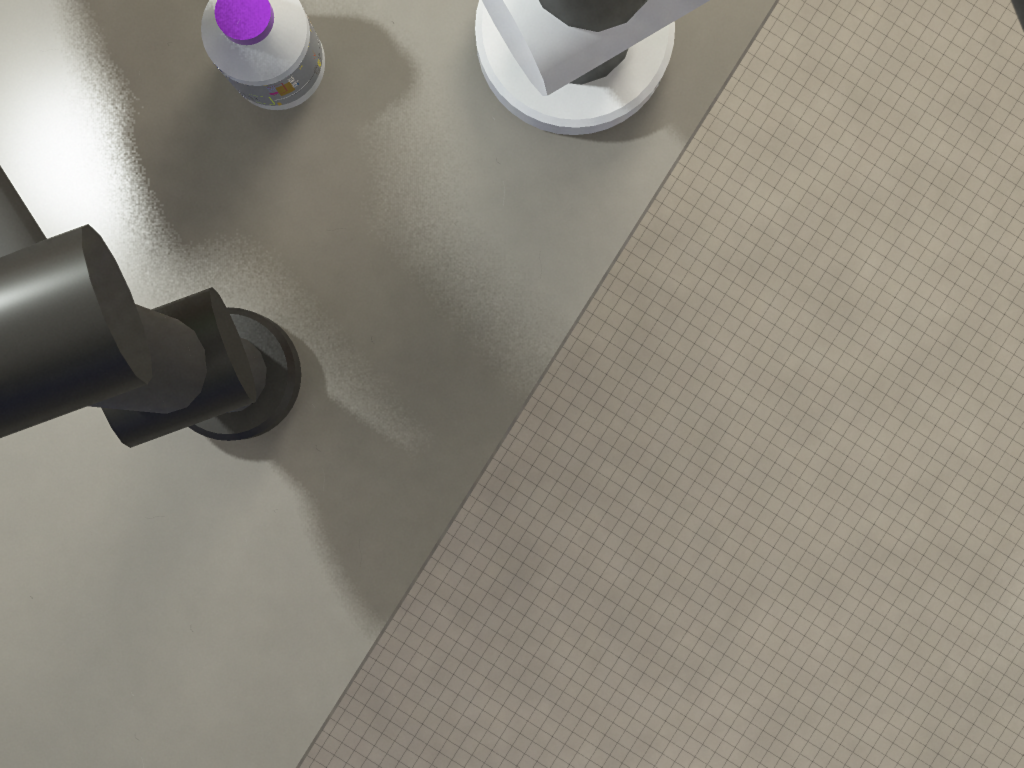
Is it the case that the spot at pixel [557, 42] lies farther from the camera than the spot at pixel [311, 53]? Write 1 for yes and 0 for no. 0
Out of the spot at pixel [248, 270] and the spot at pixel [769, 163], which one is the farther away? the spot at pixel [769, 163]
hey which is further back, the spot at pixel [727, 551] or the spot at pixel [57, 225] the spot at pixel [727, 551]
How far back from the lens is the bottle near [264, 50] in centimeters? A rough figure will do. 90 centimeters
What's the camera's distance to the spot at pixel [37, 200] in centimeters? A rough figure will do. 100 centimeters
